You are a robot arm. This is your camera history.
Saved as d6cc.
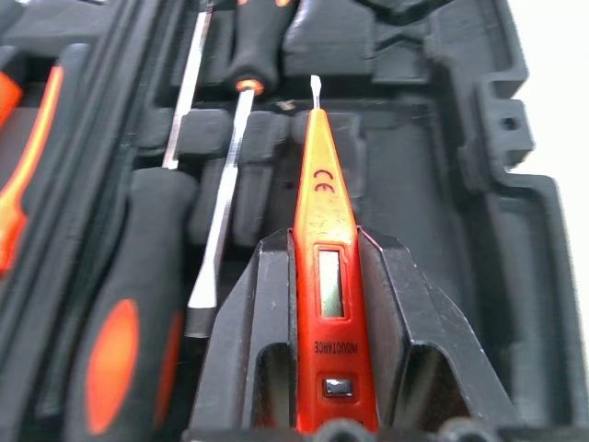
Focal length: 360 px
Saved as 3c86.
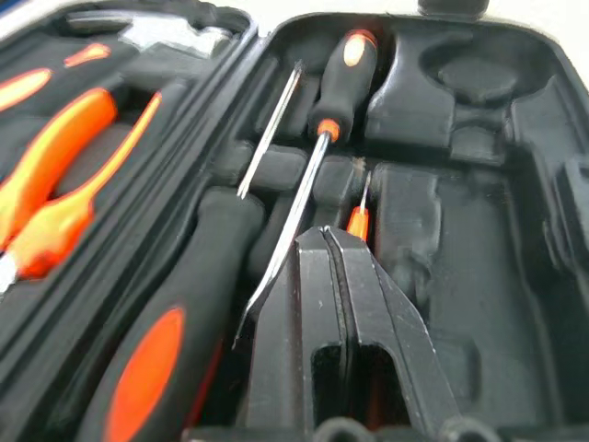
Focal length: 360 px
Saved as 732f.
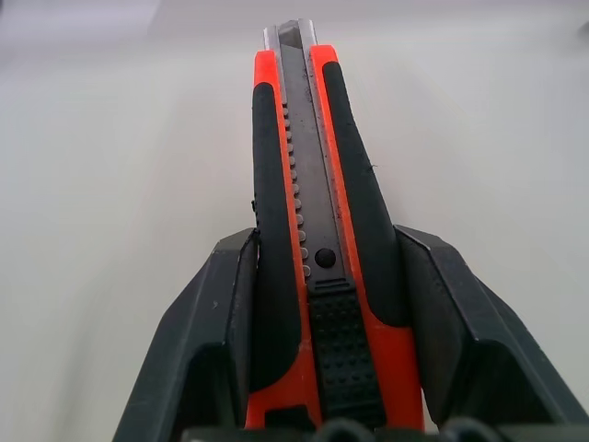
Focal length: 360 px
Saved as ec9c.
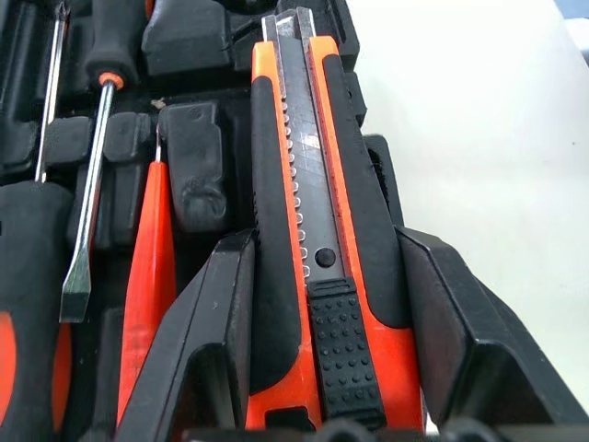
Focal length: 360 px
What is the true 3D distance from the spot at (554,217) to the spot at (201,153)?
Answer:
about 13 centimetres
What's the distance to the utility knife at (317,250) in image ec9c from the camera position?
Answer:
about 9 centimetres
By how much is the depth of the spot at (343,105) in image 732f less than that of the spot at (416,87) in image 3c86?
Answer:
4 centimetres
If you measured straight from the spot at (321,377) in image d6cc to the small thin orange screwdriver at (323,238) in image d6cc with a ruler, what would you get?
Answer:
about 3 centimetres
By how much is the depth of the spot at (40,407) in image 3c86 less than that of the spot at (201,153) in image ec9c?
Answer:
4 centimetres
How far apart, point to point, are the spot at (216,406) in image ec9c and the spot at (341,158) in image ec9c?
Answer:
about 7 centimetres
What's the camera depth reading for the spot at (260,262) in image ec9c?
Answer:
about 9 centimetres
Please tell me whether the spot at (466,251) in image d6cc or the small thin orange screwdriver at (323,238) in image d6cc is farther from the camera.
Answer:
the spot at (466,251) in image d6cc
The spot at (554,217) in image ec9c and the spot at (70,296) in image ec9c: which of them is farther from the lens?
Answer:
the spot at (554,217) in image ec9c
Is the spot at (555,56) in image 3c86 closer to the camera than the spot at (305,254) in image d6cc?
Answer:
no
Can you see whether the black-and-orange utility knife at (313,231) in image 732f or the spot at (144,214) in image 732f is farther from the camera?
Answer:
the spot at (144,214) in image 732f
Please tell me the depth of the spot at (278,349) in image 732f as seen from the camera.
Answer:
about 8 centimetres
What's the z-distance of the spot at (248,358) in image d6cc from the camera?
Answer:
about 6 centimetres
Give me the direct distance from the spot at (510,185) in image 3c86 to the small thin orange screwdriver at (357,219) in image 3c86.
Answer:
about 6 centimetres
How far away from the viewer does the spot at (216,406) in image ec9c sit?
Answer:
about 6 centimetres
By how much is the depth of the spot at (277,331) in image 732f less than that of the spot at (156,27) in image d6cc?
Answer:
7 centimetres
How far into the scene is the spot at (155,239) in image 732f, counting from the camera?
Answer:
about 13 centimetres
